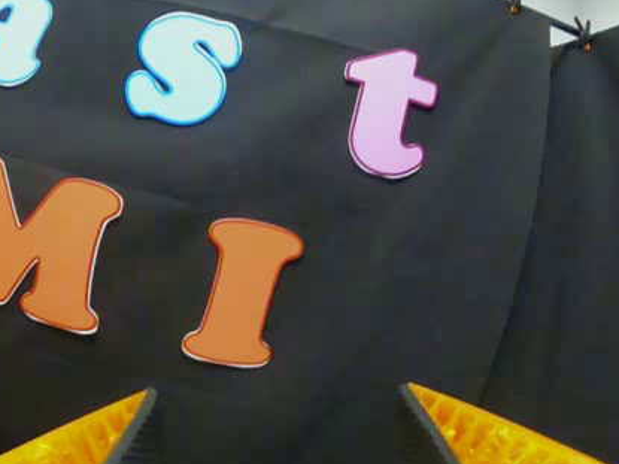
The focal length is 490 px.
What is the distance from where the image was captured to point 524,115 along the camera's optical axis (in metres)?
0.76

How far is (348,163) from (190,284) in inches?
12.34

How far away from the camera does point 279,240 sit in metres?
0.69

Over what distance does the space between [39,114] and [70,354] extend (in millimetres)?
427

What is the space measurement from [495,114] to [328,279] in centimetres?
42.7

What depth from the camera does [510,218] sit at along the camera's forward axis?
2.533ft

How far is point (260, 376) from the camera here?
70.4 centimetres

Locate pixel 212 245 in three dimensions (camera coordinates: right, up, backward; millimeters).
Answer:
(-140, -23, -684)

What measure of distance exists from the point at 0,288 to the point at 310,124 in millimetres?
564

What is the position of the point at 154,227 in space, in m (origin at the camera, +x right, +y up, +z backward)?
(-0.224, 0.005, -0.666)

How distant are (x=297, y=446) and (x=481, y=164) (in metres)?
0.61

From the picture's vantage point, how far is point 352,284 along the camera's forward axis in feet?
2.37

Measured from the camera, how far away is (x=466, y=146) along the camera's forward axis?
0.75 metres

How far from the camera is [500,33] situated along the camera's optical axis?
2.514ft

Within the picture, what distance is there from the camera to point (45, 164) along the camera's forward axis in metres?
0.63

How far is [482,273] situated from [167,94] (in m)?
0.60

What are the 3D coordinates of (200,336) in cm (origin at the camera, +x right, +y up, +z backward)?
(-15.9, -17.9, -68.3)

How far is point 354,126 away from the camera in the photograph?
0.71m
